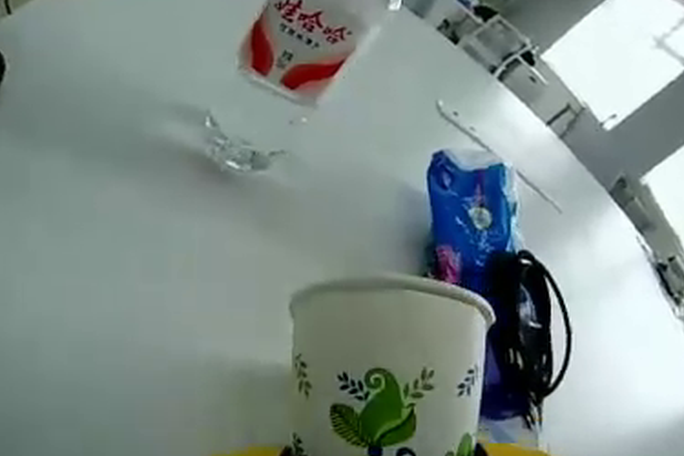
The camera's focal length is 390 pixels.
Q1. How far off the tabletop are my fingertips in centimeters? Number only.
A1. 4.4

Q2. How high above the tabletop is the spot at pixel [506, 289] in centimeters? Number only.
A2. 4.6

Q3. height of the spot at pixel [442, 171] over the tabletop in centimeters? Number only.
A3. 3.1

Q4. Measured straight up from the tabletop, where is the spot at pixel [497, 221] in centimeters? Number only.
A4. 4.0

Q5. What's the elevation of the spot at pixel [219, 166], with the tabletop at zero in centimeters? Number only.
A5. 0.0

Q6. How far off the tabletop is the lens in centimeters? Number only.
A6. 15.0

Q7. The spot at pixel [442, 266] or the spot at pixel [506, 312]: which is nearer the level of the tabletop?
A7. spot at pixel [442, 266]

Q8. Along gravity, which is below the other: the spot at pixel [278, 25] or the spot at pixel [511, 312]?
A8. spot at pixel [511, 312]

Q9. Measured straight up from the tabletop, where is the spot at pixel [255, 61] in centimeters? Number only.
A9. 6.9

